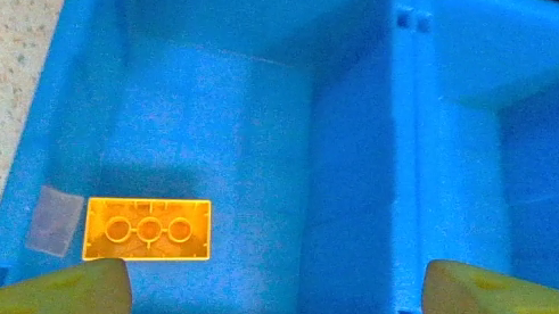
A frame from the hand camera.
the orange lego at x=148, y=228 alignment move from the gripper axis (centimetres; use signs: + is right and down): -7, 9
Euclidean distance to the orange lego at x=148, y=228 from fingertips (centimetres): 16
